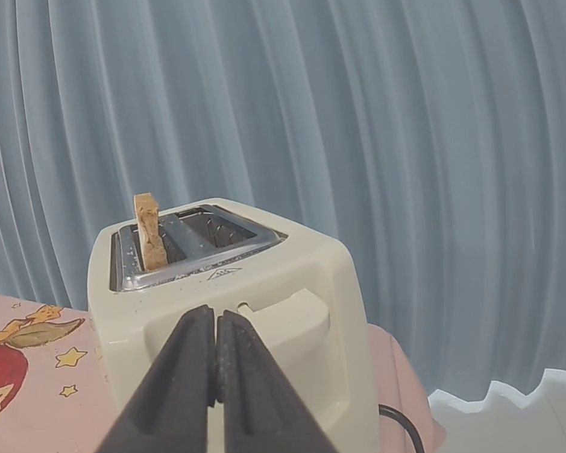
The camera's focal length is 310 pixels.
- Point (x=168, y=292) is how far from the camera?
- about 127 mm
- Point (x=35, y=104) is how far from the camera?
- about 844 mm
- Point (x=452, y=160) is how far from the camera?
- about 742 mm
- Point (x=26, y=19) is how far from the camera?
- about 740 mm
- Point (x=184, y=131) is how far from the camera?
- about 794 mm
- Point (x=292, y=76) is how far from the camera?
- about 711 mm
